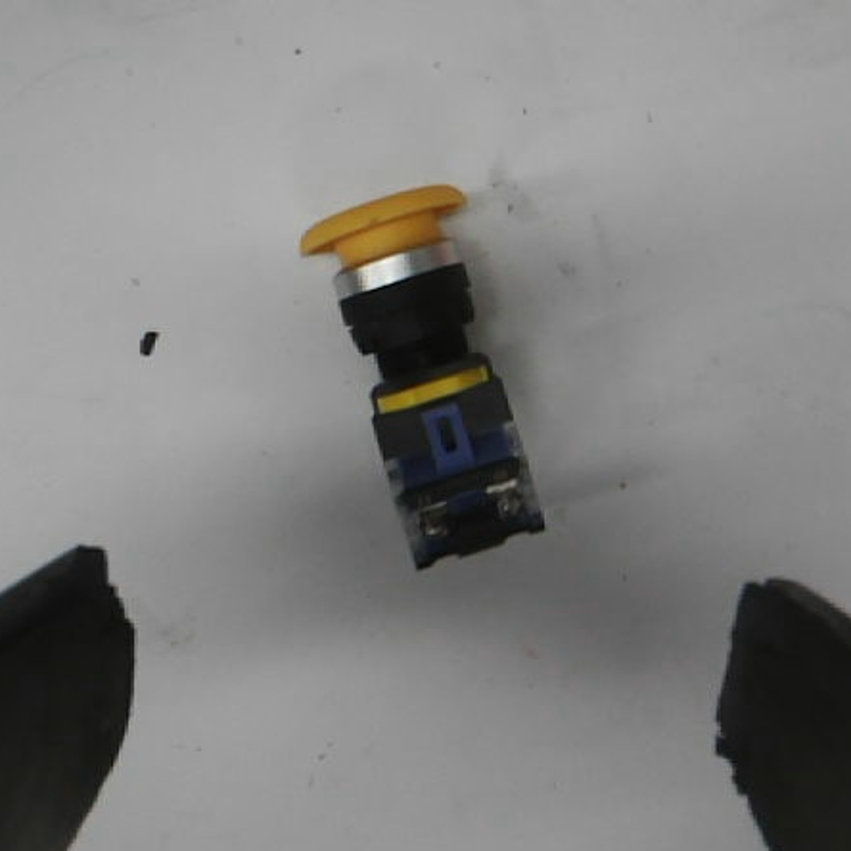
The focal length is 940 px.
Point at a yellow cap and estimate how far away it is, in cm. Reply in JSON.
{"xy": [380, 229], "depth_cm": 19.3}
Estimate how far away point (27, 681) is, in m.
0.09
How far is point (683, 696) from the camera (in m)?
0.23
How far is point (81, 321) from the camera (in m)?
0.22
